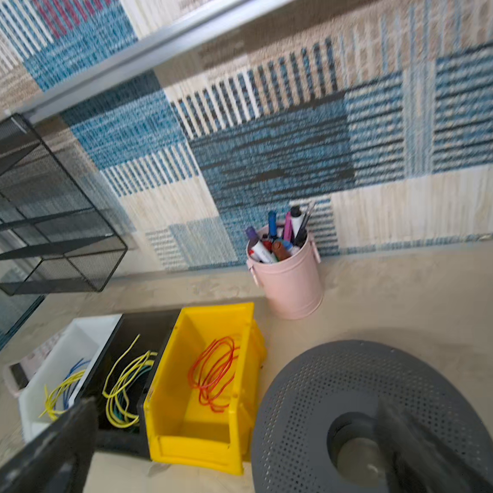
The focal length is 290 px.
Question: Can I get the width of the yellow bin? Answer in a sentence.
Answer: The physical width of the yellow bin comes out to 5.1 in.

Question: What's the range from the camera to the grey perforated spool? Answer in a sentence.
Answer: Measured from the camera, the grey perforated spool is 12.1 in away.

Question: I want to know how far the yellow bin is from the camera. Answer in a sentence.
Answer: The distance between the lens and the yellow bin is 15.6 in.

